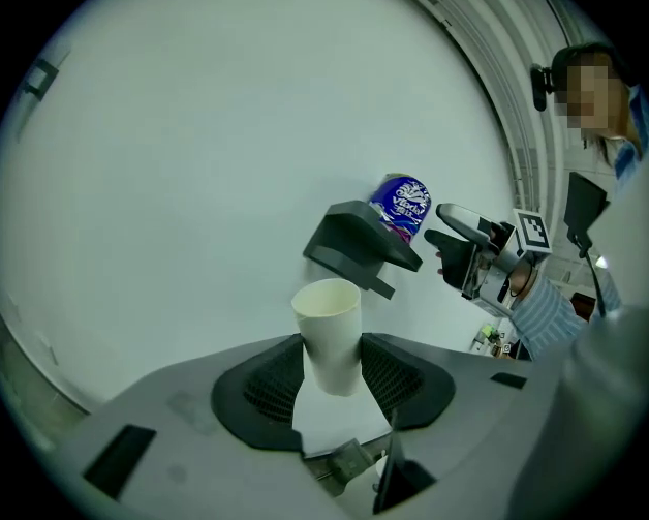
What depth does the camera see the bare cardboard tube at <328, 336> at? Tell me briefly. Somewhere near 3.2 in.
How far is the spot at <230, 130> away from the bare cardboard tube at <328, 336>? Answer in a sentence. My estimate is 11.6 in.
What distance is the spot at <388, 171> from the camera at? Tell me briefly. Maybe 11.3 in.
quick check: the spot at <345, 257> or the spot at <459, 314> closer to cam? Answer in a sentence. The spot at <345, 257> is in front.
How far is the spot at <230, 130> from me, looking through this camera? Tell me briefly. Around 6.9 in.
